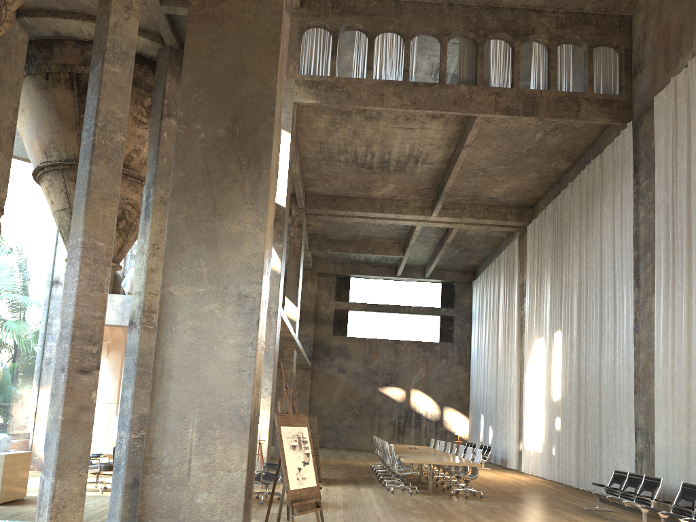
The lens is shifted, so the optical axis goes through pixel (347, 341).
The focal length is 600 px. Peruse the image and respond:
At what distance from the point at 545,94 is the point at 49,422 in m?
13.1

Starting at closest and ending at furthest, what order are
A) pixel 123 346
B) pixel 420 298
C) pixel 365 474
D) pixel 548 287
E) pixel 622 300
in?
1. pixel 622 300
2. pixel 123 346
3. pixel 365 474
4. pixel 548 287
5. pixel 420 298

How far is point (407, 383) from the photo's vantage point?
98.4 ft

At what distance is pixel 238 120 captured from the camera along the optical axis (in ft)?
21.9

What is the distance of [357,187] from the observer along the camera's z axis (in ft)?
67.2

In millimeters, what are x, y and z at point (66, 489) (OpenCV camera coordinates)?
(-2588, 1356, 5499)

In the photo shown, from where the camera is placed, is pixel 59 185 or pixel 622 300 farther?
pixel 622 300

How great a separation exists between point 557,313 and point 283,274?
28.7ft

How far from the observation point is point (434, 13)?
47.0 ft

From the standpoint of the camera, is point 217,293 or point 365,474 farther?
point 365,474

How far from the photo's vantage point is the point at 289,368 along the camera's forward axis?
20507 millimetres

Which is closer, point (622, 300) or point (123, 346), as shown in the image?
point (622, 300)

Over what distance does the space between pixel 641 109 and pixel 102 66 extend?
40.2 ft

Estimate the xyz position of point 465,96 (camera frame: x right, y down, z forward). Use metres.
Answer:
(2.76, -5.79, 14.08)

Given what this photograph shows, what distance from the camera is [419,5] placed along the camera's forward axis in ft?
47.1

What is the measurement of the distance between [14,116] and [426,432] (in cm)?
2460

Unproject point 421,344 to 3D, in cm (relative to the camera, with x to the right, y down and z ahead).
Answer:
(374, 13, 3025)

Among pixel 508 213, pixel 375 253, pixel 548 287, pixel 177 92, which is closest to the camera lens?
pixel 177 92

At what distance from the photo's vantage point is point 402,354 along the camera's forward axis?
30182 mm

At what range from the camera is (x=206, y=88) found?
6731 millimetres

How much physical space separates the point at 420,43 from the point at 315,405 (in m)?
17.0

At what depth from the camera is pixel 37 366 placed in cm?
4207

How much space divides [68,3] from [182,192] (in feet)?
10.5
